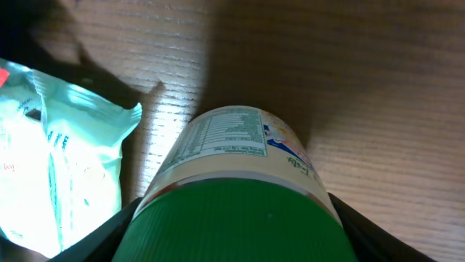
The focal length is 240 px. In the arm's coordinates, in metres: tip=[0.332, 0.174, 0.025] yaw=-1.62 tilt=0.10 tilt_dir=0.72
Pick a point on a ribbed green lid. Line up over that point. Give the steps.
Ribbed green lid: pixel (221, 219)
Spot straight below the gripper: (234, 172)
Gap right in the image ≈ 0.001 m
Gap up in the image ≈ 0.027 m, ignoring height (the point only appears below the landing spot because of the viewpoint)
Image right, in the arm's axes = (cos(yaw), sin(yaw)) = (cos(-1.62), sin(-1.62)) = (-0.049, -0.999)
Image up, in the arm's axes = (-sin(yaw), cos(yaw)) = (0.999, -0.049)
Move = gap right × image right + gap up × image up = 0.001 × (-0.049, -0.999) + 0.027 × (0.999, -0.049) = (0.027, -0.002) m
Goal = tip + move = (0.332, 0.174) + (0.027, -0.002) = (0.359, 0.172) m
Length of the move = √(0.027² + (-0.002)²) = 0.027 m
Lined up before moving (within 0.02 m)? 0.027 ≥ 0.02, so no
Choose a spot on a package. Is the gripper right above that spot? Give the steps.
Package: pixel (84, 126)
Spot straight below the gripper: (234, 172)
Gap right in the image ≈ -0.061 m
Gap up in the image ≈ 0.033 m
Image right, in the arm's axes = (cos(yaw), sin(yaw)) = (cos(-1.62), sin(-1.62)) = (-0.049, -0.999)
Image up, in the arm's axes = (-sin(yaw), cos(yaw)) = (0.999, -0.049)
Move = gap right × image right + gap up × image up = -0.061 × (-0.049, -0.999) + 0.033 × (0.999, -0.049) = (0.036, 0.059) m
Goal = tip + move = (0.332, 0.174) + (0.036, 0.059) = (0.368, 0.233) m
Length of the move = √(0.036² + 0.059²) = 0.069 m
Lined up (within 0.02 m)? 0.069 ≥ 0.02, so no
